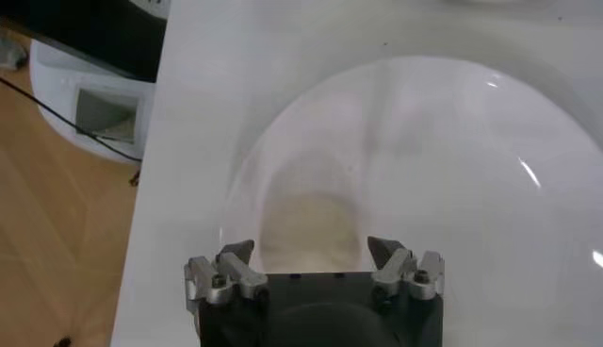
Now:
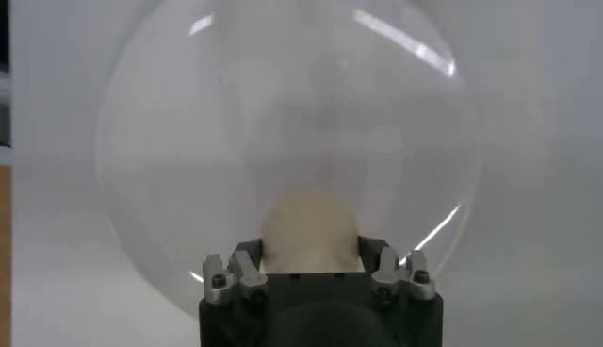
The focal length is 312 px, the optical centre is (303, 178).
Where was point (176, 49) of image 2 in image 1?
[314, 139]
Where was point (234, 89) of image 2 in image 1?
[359, 185]
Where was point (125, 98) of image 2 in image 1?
[257, 180]
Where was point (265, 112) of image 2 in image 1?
[385, 214]
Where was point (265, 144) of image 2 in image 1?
hidden
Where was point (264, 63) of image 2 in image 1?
[394, 165]
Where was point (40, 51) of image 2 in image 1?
[183, 112]
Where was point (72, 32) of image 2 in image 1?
[214, 99]
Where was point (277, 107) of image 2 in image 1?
[399, 211]
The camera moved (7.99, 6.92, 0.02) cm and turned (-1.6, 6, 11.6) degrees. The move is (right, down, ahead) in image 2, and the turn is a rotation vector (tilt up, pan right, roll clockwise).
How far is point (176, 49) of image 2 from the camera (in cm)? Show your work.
Match in image 1: (314, 139)
Lens distortion: small
With the camera's turn undone = (314, 139) rotated by (1.6, -6, -11.6) degrees = (272, 132)
Parallax in x = 272 − 176 = 96 px
Pixels from centre = 272 − 303 = -31 px
Depth = (focal length × move right − pixels from centre × move ahead) ÷ parallax = (312 × 7.99 − (-31) × 0.02) ÷ 96 = (2492.88 − (-0.62)) ÷ 96 = 2493.5 ÷ 96 = 26.0 cm
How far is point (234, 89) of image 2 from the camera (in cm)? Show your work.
Match in image 1: (359, 185)
Lens distortion: small
With the camera's turn undone = (359, 185) rotated by (1.6, -6, -11.6) degrees = (325, 168)
Parallax in x = 325 − 234 = 91 px
Pixels from centre = 325 − 303 = 22 px
Depth = (focal length × move right − pixels from centre × move ahead) ÷ parallax = (312 × 7.99 − 22 × 0.02) ÷ 91 = (2492.88 − 0.44) ÷ 91 = 2492.44 ÷ 91 = 27.4 cm
